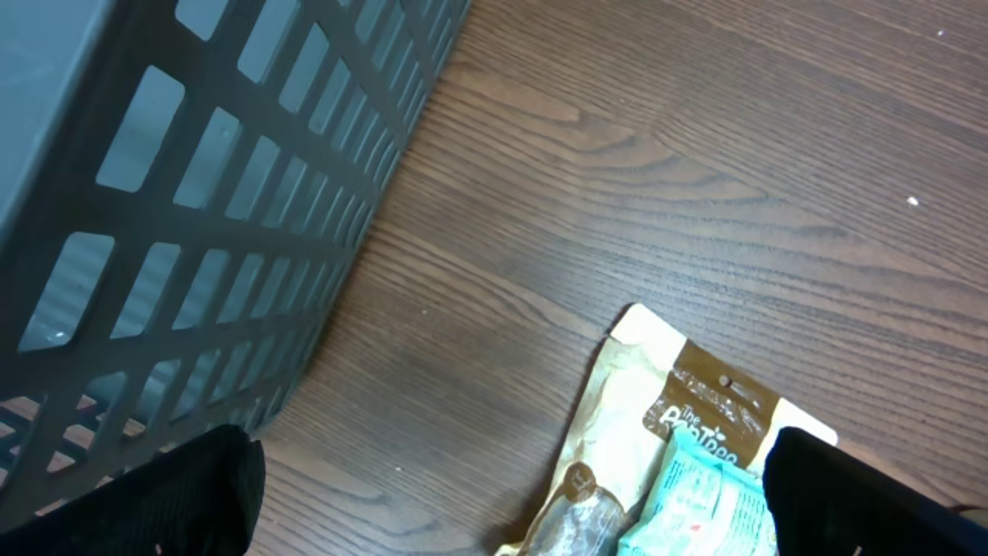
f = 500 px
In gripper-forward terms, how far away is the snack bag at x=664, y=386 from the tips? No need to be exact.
178 mm
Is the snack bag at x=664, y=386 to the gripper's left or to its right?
Right
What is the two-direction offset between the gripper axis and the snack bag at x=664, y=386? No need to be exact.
104 mm right, then 123 mm down
